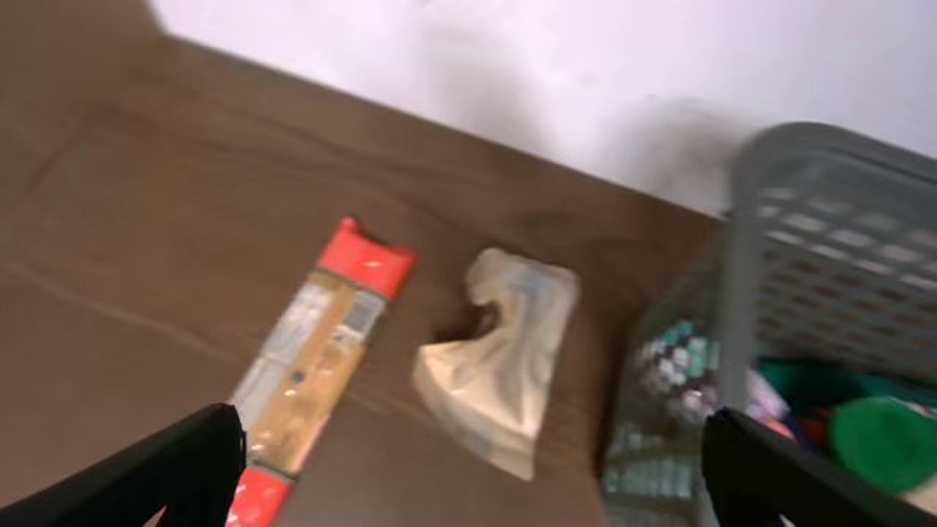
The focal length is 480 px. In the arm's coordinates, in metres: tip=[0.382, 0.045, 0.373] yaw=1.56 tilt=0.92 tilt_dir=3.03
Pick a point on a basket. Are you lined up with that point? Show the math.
Basket: pixel (811, 286)
Spot straight below the gripper: (414, 482)
Error right in the image: about 0.317 m
Error up in the image: about 0.146 m
Image right, in the arm's axes = (cos(yaw), sin(yaw)) = (cos(1.56), sin(1.56)) = (0.011, 1.000)
Image up, in the arm's axes = (-sin(yaw), cos(yaw)) = (-1.000, 0.011)
Move = error right * image right + error up * image up = 0.317 * (0.011, 1.000) + 0.146 * (-1.000, 0.011) = (-0.143, 0.319) m
Goal = tip + move = (0.382, 0.045) + (-0.143, 0.319) = (0.239, 0.364) m
Distance to move = sqrt((-0.143)^2 + 0.319^2) = 0.350 m
Lined up (within 0.02 m)? 0.350 >= 0.02, so no
